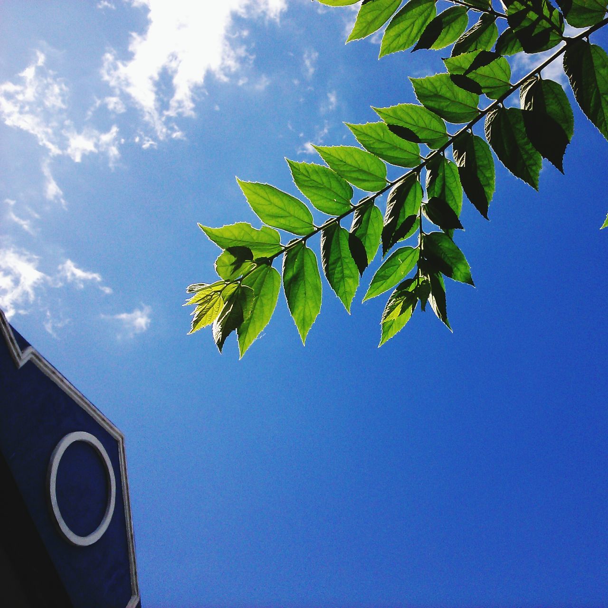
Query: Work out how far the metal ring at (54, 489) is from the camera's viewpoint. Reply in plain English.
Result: The estimated depth of the metal ring at (54, 489) from the camera is 3396 millimetres.
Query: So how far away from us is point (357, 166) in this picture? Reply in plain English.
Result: From the viewpoint of this photo, point (357, 166) is 725 millimetres away.
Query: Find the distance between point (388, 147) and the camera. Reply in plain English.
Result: In camera coordinates, point (388, 147) has a depth of 713 millimetres.
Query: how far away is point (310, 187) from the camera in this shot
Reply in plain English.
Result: From where the picture was taken, point (310, 187) is about 730 millimetres away.
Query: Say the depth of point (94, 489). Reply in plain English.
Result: The camera is separated from point (94, 489) by 3863 millimetres.
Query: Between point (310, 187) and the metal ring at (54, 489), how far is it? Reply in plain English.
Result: Measured point to point, the metal ring at (54, 489) and point (310, 187) are 3509 millimetres apart.
